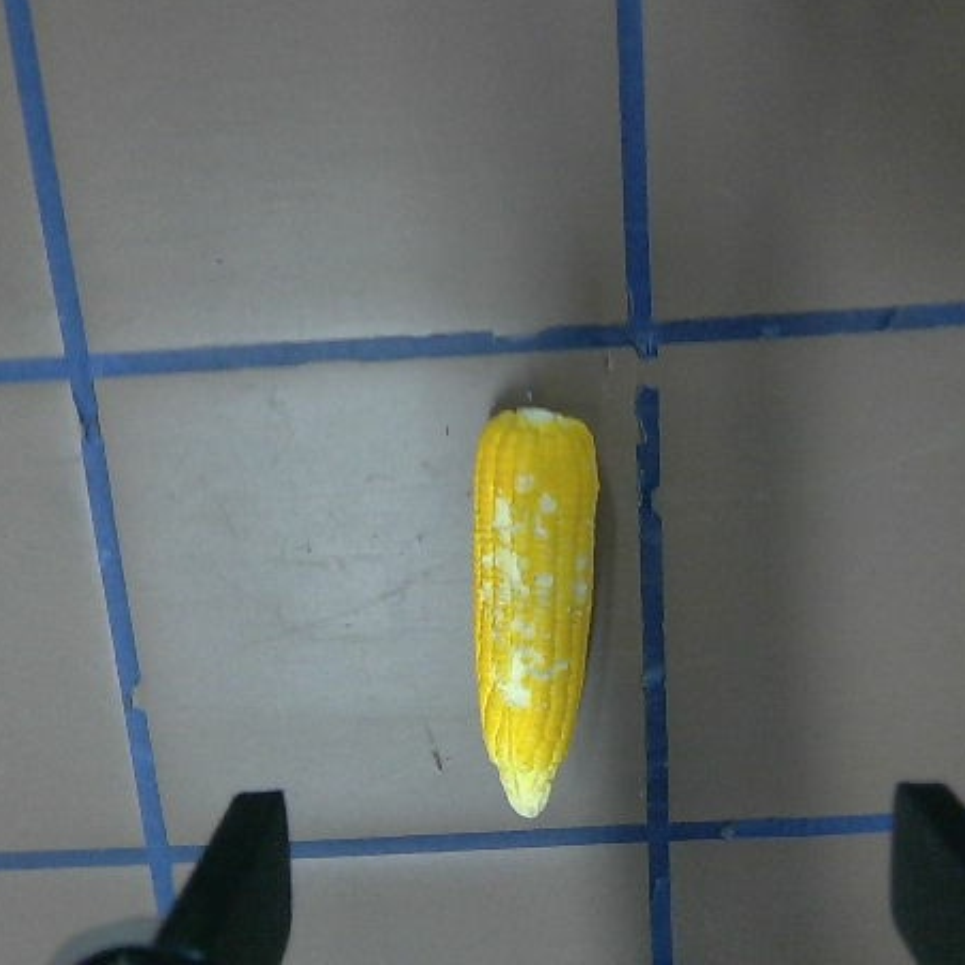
Euclidean distance, fingertips → the corn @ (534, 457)? (Unit: centimeters) Reply in plain English.
Answer: I'd put it at 22.3 centimetres.
